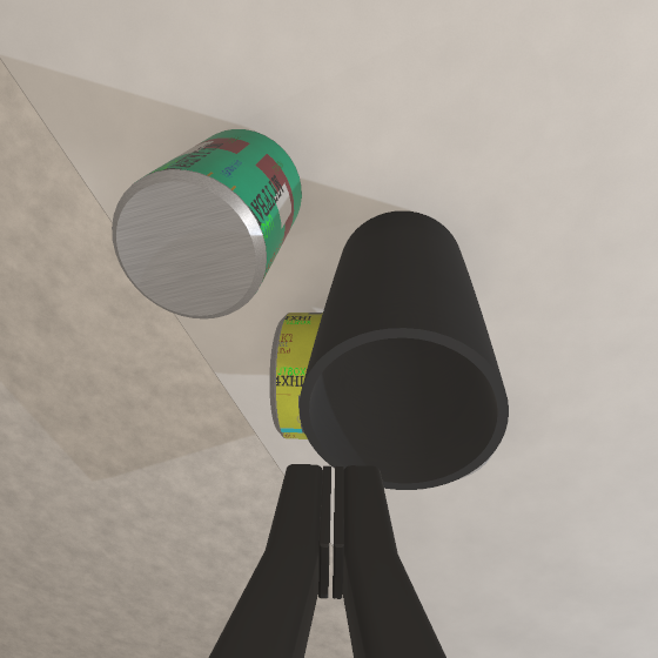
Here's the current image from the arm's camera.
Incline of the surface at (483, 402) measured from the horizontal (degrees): 90
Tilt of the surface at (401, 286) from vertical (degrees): 0
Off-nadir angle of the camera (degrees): 31
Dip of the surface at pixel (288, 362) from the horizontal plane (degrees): 46
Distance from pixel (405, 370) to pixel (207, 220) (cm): 15.0
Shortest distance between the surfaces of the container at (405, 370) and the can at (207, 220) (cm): 3.4
